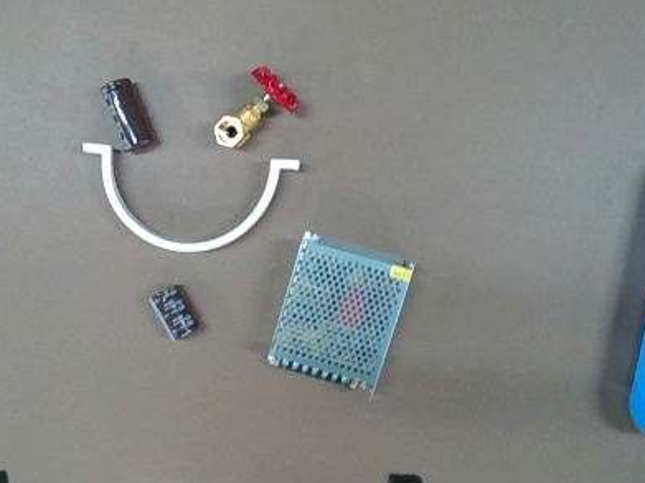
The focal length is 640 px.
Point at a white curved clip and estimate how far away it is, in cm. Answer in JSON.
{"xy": [277, 165], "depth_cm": 57.7}
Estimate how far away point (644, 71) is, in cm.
56.7
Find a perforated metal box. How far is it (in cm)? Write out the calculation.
Position in the image: (348, 289)
Endpoints: (286, 296), (394, 328)
Size in pixels = √((394 - 286)² + (328 - 296)²) = 113 px
Real size ≈ 10.0 cm
Depth = focal length × real size / size in pixels = 640 × 10.0 / 113 = 56.6 cm
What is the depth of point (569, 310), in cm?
59.6
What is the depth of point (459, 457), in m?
0.619
